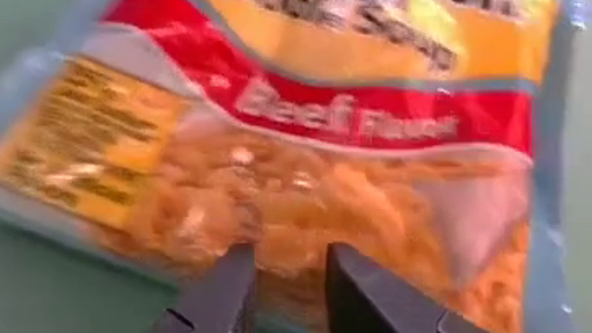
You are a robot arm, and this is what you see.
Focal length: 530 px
Input: What's the distance from my viewpoint to point (465, 244)?
Output: 11.8 centimeters
Input: depth of point (35, 123)
Output: 11.9 centimeters
Input: Find the distance between point (141, 209) and point (322, 113).
Output: 4.7 centimeters
Input: how far between point (312, 237) and point (35, 123)
Output: 6.9 centimeters
Input: From where this photo was taken, how far away is point (181, 33)?
Output: 13.1 centimeters
Input: please estimate depth for point (141, 209)
Output: 11.3 centimeters
Input: Please verify whether the lens is less than 8 centimeters from point (322, 113).
Output: no
Input: Tell me how far into the scene point (312, 237) sits, measured from the camera.
Output: 11.4 centimeters
